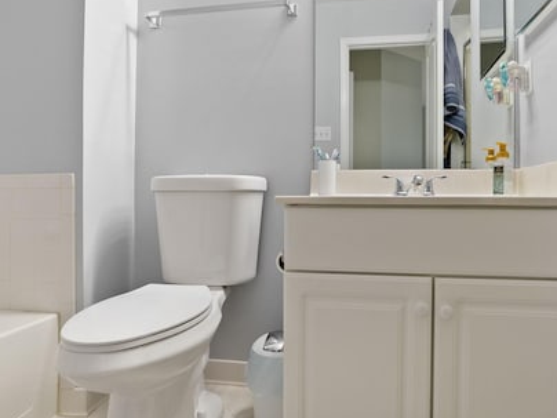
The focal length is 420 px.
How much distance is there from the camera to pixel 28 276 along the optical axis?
1.72 meters

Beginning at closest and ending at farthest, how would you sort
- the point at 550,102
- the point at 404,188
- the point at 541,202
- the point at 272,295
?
the point at 541,202, the point at 550,102, the point at 404,188, the point at 272,295

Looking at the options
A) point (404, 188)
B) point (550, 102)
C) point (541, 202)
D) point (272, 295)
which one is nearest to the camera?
point (541, 202)

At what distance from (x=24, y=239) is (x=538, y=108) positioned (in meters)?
1.89

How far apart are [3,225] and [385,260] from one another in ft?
4.88

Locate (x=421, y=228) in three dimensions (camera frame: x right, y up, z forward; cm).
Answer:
(36, -5, 104)

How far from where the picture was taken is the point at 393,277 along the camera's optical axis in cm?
106

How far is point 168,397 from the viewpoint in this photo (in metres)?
1.26

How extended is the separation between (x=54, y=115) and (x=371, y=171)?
48.4 inches

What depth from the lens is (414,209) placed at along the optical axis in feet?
3.42

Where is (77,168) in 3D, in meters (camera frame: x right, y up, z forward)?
(-0.74, 0.15, 1.67)

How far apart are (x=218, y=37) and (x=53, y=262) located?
44.0 inches

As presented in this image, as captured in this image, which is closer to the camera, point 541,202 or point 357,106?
point 541,202

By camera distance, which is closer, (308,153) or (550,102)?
(550,102)

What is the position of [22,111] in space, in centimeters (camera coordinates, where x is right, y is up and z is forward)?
(-97, 38, 172)

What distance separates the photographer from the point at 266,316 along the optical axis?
6.03 ft

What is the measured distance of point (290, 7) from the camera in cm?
172

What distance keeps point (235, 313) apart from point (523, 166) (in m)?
1.29

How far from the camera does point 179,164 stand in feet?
6.26

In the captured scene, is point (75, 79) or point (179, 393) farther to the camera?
point (75, 79)

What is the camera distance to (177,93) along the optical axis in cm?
190

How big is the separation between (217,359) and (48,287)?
2.38 feet

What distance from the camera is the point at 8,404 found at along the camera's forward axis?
144 centimetres
